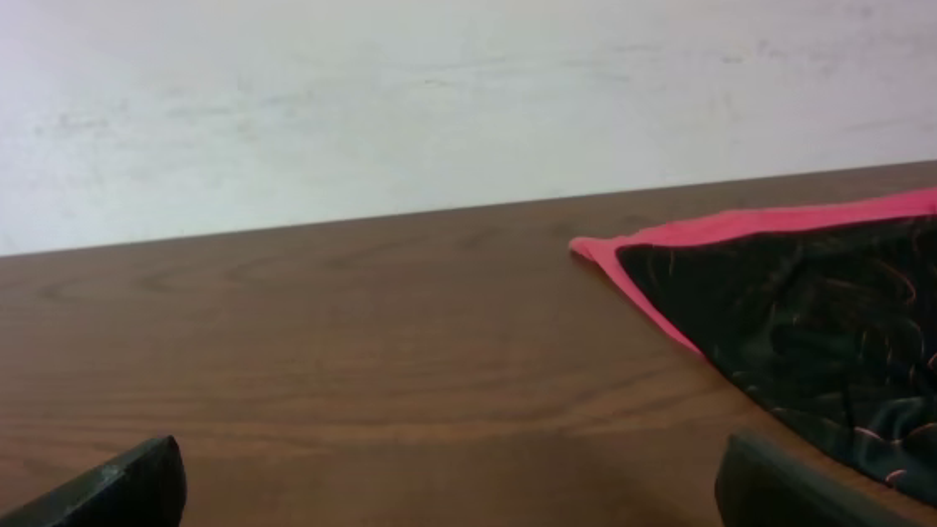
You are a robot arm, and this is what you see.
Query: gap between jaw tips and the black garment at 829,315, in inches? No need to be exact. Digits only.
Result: 15
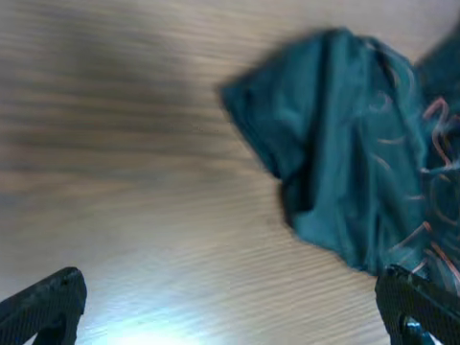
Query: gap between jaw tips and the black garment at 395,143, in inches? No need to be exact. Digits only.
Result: 10
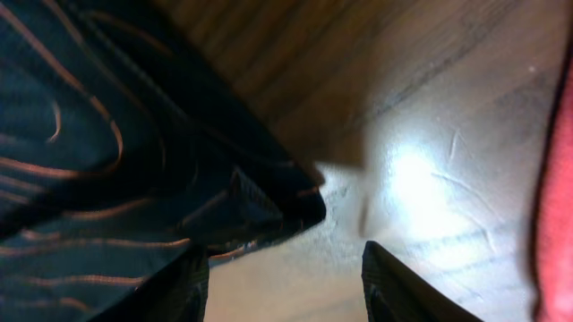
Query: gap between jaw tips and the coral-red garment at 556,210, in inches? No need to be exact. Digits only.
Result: 3
